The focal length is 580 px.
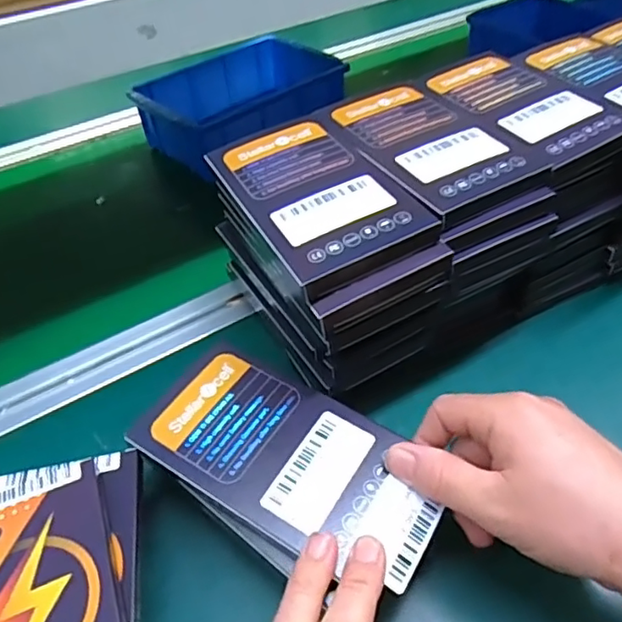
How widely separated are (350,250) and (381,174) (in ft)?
0.21

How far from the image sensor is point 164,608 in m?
0.29

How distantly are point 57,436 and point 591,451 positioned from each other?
303mm

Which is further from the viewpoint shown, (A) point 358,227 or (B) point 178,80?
(B) point 178,80

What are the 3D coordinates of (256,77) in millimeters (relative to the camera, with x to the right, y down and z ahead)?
(-63, -268, 663)

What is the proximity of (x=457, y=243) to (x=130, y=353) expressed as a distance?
23.9 cm

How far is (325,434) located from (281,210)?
11.8cm

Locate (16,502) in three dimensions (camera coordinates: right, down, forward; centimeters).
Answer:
(-13.4, 8.7, 26.3)

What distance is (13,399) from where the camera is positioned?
0.39m

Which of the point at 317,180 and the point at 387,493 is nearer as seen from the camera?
the point at 387,493

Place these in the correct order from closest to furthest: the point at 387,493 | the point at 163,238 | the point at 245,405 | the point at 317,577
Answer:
the point at 317,577
the point at 387,493
the point at 245,405
the point at 163,238

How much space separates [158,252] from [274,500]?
385 mm

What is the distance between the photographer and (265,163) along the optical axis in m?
0.34

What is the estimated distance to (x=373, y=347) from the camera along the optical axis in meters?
0.34

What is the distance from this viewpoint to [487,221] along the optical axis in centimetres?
31.5

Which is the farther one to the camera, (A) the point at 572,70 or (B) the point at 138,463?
(A) the point at 572,70

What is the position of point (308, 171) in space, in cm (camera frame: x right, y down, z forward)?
(-0.1, -7.8, 32.5)

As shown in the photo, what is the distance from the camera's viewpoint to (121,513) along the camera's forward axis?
269mm

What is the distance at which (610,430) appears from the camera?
36.9 cm

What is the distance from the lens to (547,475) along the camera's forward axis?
234 millimetres

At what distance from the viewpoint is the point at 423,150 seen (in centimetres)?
33.3

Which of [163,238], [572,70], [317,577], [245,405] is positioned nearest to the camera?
[317,577]

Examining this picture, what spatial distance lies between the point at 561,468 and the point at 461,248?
0.12 m
